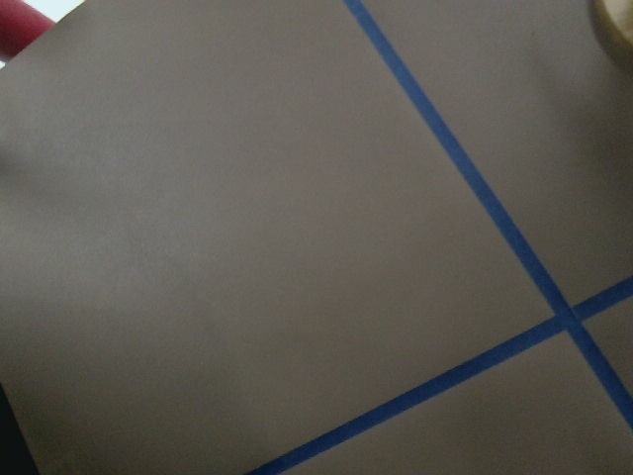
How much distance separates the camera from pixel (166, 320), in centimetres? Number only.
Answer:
34.0
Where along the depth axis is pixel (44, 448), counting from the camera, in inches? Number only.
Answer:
14.1
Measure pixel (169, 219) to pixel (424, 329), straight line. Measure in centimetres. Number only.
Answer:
20.0
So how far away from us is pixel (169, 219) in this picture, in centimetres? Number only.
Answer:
34.6
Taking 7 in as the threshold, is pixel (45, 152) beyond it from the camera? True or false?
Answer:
true
